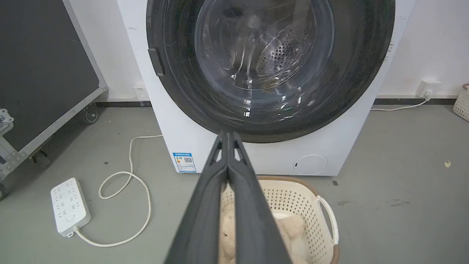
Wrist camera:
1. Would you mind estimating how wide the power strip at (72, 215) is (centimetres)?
11.0 centimeters
